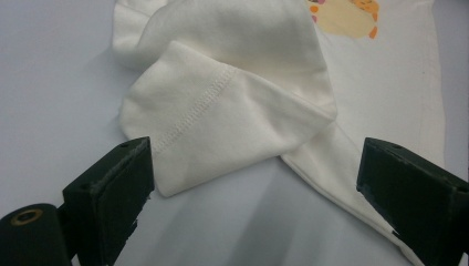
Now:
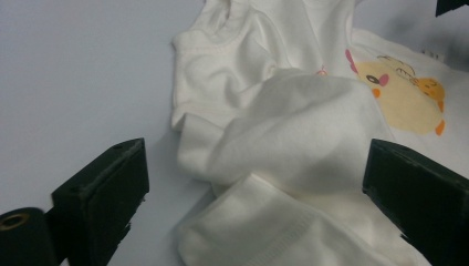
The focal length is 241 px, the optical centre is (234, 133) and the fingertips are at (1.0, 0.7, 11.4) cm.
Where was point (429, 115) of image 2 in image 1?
[363, 24]
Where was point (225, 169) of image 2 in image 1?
[152, 39]
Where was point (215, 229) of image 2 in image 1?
[147, 93]
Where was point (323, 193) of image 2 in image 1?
[248, 58]
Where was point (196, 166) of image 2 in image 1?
[128, 48]
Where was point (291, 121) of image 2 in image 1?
out of view
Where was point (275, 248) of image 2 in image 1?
[203, 102]
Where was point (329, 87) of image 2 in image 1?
out of view
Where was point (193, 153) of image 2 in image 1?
[125, 38]
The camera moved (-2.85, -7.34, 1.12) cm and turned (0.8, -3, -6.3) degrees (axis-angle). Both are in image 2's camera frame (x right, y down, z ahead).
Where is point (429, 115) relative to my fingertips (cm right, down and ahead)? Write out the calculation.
Same point in image 1: (363, 24)
Lens distortion: small
Corrected for the turn = (363, 24) rotated by (-0.8, 3, 6.3) degrees = (390, 41)
Parallax in y = 41 - 115 = -74 px
Pixels from centre = 41 - 133 = -92 px
Depth = (focal length * move down - pixels from centre * move ahead) / parallax = (241 * (-7.34) - (-92) * 1.12) / (-74) = (-1768.94 - (-103.04)) / (-74) = -1665.9 / (-74) = 22.5 cm
Right of the camera ≈ 18.4 cm
Down from the camera ≈ -1.7 cm
Offset = (right, down, depth) - fingertips = (18.4, -1.7, 22.5) - (1.0, 0.7, 11.4) = (17.4, -2.4, 11.1) cm
Would the fingertips close on that exact spot? no
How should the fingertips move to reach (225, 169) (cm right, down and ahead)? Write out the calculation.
Same point in image 1: (152, 39)
Lens distortion: small
Corrected for the turn = (152, 39) rotated by (-0.8, 3, 6.3) degrees = (177, 37)
Parallax in y = 37 - 169 = -132 px
Pixels from centre = 37 - 133 = -96 px
Depth = (focal length * move down - pixels from centre * move ahead) / parallax = (241 * (-7.34) - (-96) * 1.12) / (-132) = (-1768.94 - (-107.52)) / (-132) = -1661.42 / (-132) = 12.6 cm
Right of the camera = (x - centre x) * depth / focal length = (225 - 234) * 12.6 / 241 = -0.5 cm
Down from the camera = (y - centre y) * depth / focal length = (169 - 133) * 12.6 / 241 = 1.9 cm
Offset = (right, down, depth) - fingertips = (-0.5, 1.9, 12.6) - (1.0, 0.7, 11.4) = (-1.5, 1.2, 1.2) cm
Would the fingertips close on that exact spot? maybe
